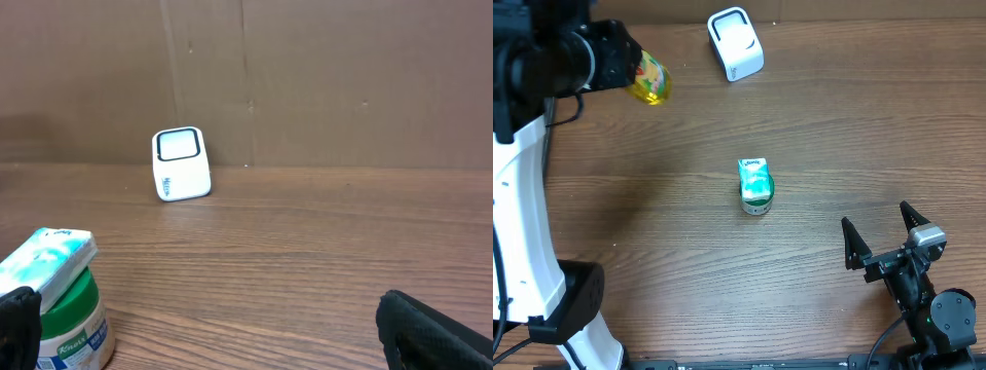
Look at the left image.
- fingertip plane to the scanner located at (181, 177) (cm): 42.0
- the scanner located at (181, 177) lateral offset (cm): left 6.3
